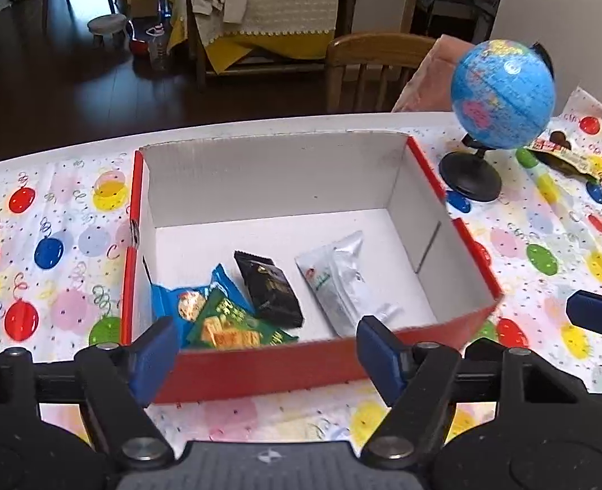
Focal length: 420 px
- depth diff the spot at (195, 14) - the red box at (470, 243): 128.8cm
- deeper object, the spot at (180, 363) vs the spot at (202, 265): the spot at (202, 265)
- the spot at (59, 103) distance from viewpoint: 188.7cm
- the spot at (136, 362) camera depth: 10.1cm
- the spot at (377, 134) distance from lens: 41.3cm
